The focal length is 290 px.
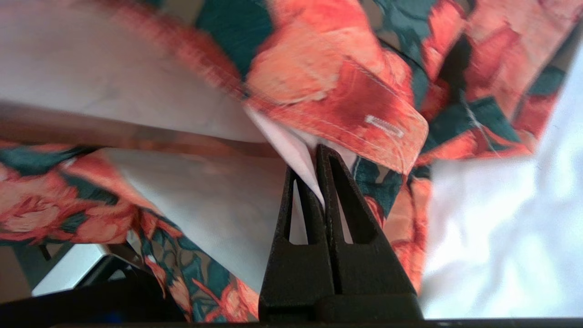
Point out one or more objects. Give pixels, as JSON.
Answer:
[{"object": "shirt", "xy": [364, 105]}]

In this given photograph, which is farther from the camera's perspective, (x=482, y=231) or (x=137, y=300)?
(x=137, y=300)

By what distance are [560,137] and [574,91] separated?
0.087 feet

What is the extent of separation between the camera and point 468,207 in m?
0.191

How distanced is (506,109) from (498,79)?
0.020m

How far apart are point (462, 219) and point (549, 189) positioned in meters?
0.050

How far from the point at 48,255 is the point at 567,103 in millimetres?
684

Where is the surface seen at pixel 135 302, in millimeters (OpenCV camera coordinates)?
(-223, 196, 413)

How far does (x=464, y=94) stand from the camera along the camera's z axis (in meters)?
0.196

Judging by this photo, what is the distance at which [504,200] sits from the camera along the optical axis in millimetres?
180

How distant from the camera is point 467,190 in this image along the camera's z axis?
19.2cm

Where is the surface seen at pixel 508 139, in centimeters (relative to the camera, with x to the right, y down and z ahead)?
(13.3, -1.6, 17.7)

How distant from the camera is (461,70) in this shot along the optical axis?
0.644ft

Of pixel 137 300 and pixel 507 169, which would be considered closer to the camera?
pixel 507 169

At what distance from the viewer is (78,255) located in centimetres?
47.2

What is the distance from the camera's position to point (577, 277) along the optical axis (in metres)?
0.166

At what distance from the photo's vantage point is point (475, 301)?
0.634 feet
